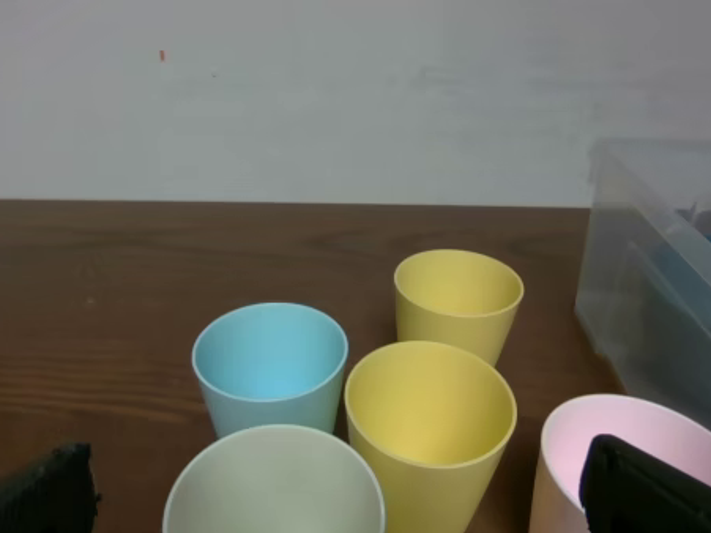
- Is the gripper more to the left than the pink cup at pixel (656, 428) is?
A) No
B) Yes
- B) Yes
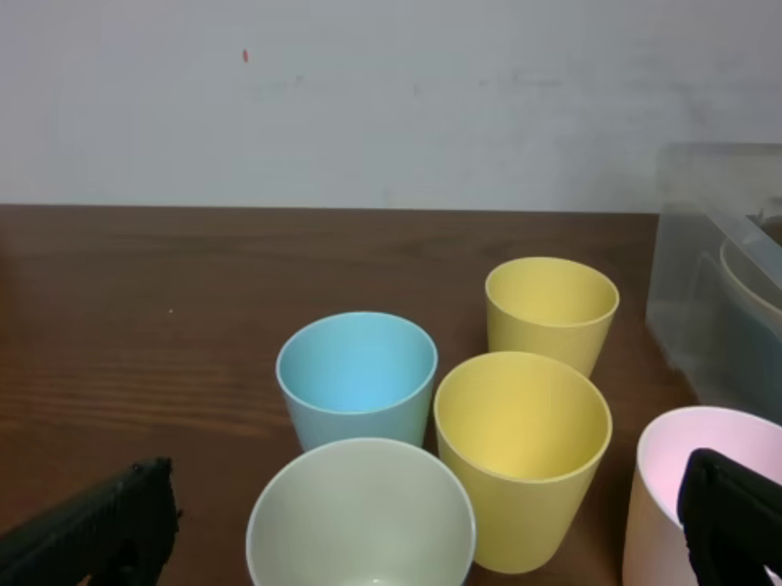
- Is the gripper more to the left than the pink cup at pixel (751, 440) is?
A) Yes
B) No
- A) Yes
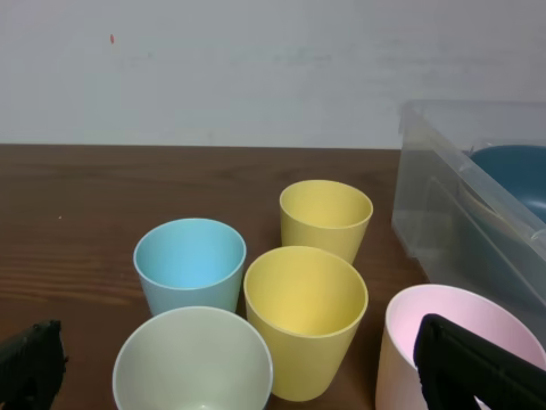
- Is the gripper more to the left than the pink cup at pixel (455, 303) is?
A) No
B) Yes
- B) Yes
